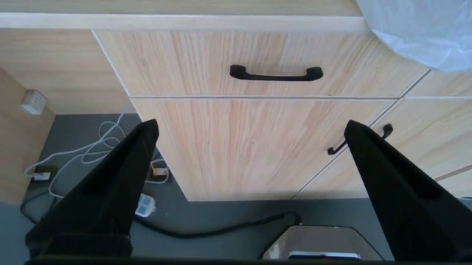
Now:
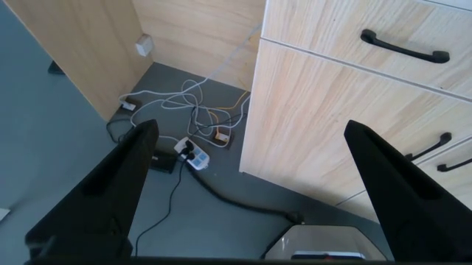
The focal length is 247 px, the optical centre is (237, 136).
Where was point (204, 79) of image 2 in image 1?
[120, 115]
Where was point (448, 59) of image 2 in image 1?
[321, 75]
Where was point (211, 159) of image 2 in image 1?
[156, 199]
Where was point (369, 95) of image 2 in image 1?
[270, 116]
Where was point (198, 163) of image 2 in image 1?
[144, 210]
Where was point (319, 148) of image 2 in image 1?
[251, 165]
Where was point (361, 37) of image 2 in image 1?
[231, 74]
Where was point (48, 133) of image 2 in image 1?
out of view
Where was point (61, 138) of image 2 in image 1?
out of view
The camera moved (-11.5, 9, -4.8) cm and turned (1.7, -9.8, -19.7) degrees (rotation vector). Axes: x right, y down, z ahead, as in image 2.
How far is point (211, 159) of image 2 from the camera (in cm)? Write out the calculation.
Match in image 1: (156, 199)
Lens distortion: small
Without the rotation = (156, 199) rotated by (-1.7, 9.8, 19.7) degrees = (183, 181)
Shift in x = 183 - 211 = -28 px
Pixels from centre = 183 - 237 = -54 px
Depth = (focal length × move right - pixels from centre × move ahead) / shift = (247 × (-11.5) - (-54) × (-4.8)) / (-28) = (-2840.5 - 259.2) / (-28) = -3099.7 / (-28) = 110.7 cm
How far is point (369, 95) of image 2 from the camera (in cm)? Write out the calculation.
Match in image 1: (270, 116)
Lens distortion: small
Without the rotation = (270, 116) rotated by (-1.7, 9.8, 19.7) degrees = (317, 143)
Shift in x = 317 - 369 = -52 px
Pixels from centre = 317 - 237 = 80 px
Depth = (focal length × move right - pixels from centre × move ahead) / shift = (247 × (-11.5) - 80 × (-4.8)) / (-52) = (-2840.5 - (-384)) / (-52) = -2456.5 / (-52) = 47.2 cm
